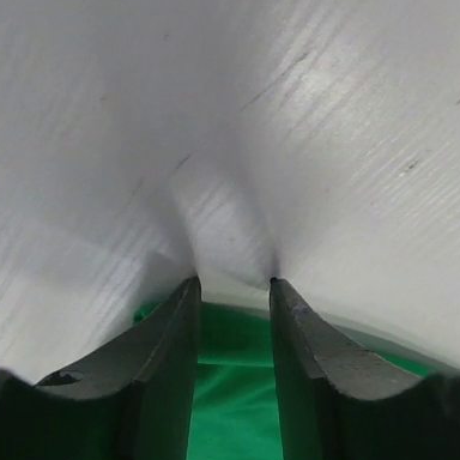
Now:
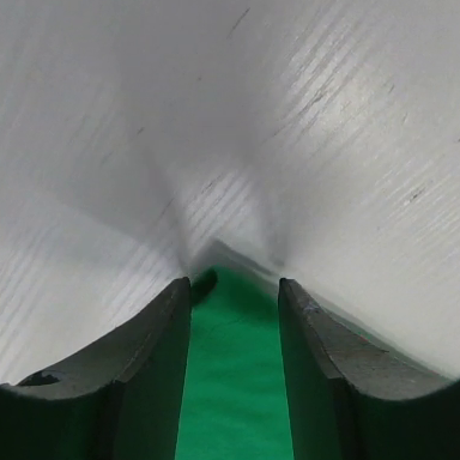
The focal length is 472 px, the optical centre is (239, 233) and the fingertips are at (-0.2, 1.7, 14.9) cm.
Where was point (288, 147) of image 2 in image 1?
[270, 115]
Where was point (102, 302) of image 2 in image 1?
[83, 325]
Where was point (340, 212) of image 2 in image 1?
[330, 189]
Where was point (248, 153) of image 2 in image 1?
[226, 123]
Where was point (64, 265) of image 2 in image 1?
[40, 282]
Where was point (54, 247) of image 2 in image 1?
[30, 263]
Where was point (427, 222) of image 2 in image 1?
[424, 195]
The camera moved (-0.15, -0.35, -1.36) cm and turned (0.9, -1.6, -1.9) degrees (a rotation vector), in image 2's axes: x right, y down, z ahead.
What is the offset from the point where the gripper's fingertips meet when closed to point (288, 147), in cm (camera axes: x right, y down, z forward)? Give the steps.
Same point in image 1: (270, 115)
Lens distortion: small
Corrected for the turn = (270, 115) rotated by (-0.9, 1.6, 1.9) degrees = (287, 124)
Shift in y = 124 − 147 = -23 px
Pixels from centre = 124 − 233 = -109 px
Depth = (focal length × move down − pixels from centre × move ahead) ÷ shift = (472 × (-0.35) − (-109) × (-1.36)) ÷ (-23) = (-165.2 − 148.24) ÷ (-23) = -313.44 ÷ (-23) = 13.6 cm
Right of the camera = (x − centre x) × depth ÷ focal length = (288 − 239) × 13.6 ÷ 472 = 1.4 cm
Down from the camera = (y − centre y) × depth ÷ focal length = (147 − 233) × 13.6 ÷ 472 = -2.5 cm
From the fingertips = (right, down, depth) − fingertips = (1.4, -2.5, 13.6) − (-0.2, 1.7, 14.9) = (1.6, -4.2, -1.3) cm
Between the fingers? no
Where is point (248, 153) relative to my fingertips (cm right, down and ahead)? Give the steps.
Same point in image 1: (226, 123)
Lens distortion: small
Corrected for the turn = (226, 123) rotated by (-0.9, 1.6, 1.9) degrees = (243, 131)
Shift in y = 131 − 153 = -22 px
Pixels from centre = 131 − 233 = -102 px
Depth = (focal length × move down − pixels from centre × move ahead) ÷ shift = (472 × (-0.35) − (-102) × (-1.36)) ÷ (-22) = (-165.2 − 138.72) ÷ (-22) = -303.92 ÷ (-22) = 13.8 cm
Right of the camera = (x − centre x) × depth ÷ focal length = (248 − 239) × 13.8 ÷ 472 = 0.3 cm
Down from the camera = (y − centre y) × depth ÷ focal length = (153 − 233) × 13.8 ÷ 472 = -2.3 cm
From the fingertips = (right, down, depth) − fingertips = (0.3, -2.3, 13.8) − (-0.2, 1.7, 14.9) = (0.5, -4.0, -1.1) cm
Between the fingers? no
